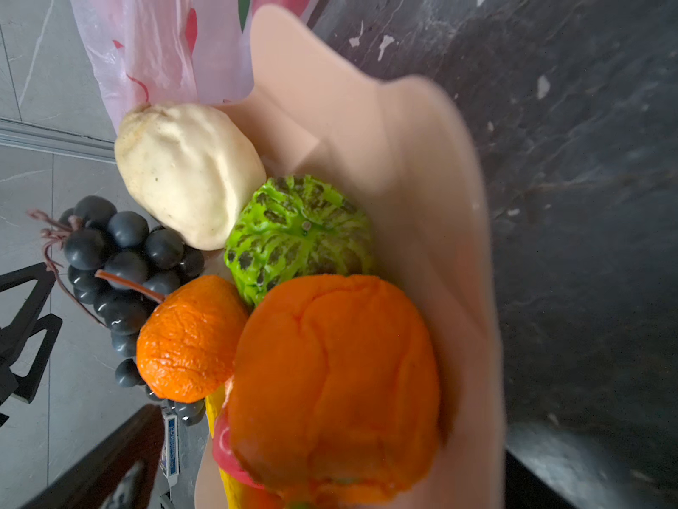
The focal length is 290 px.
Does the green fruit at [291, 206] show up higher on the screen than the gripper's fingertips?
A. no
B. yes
B
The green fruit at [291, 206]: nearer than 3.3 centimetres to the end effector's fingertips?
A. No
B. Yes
A
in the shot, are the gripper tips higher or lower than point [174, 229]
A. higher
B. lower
B
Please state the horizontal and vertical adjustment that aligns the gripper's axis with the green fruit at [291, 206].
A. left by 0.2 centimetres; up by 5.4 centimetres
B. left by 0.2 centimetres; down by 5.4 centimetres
A
